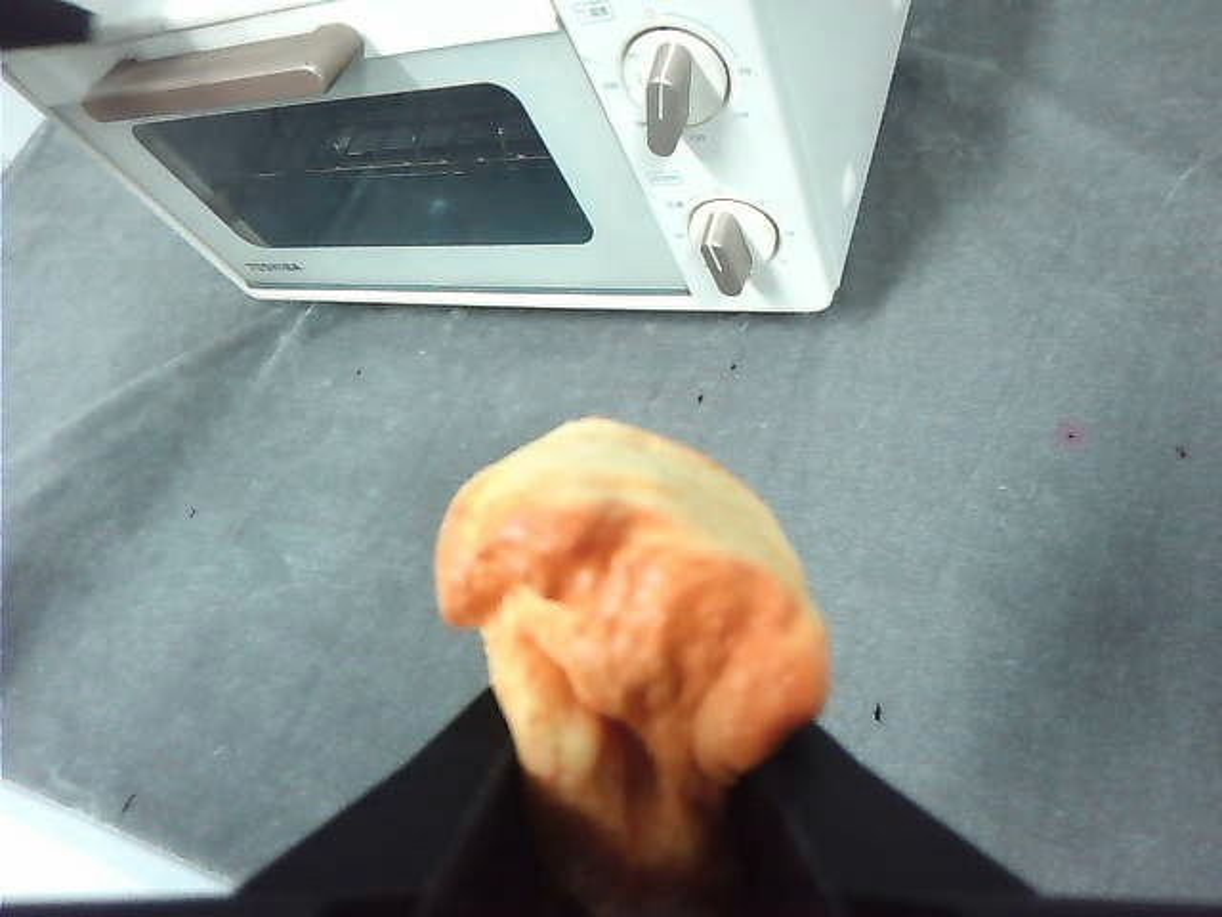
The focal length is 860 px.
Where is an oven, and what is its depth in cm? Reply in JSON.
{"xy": [764, 172], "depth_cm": 31.1}
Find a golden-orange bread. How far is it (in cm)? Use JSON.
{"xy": [631, 602], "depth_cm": 8.0}
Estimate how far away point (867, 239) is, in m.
0.416
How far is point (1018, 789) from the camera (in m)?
0.284
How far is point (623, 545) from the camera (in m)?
0.083
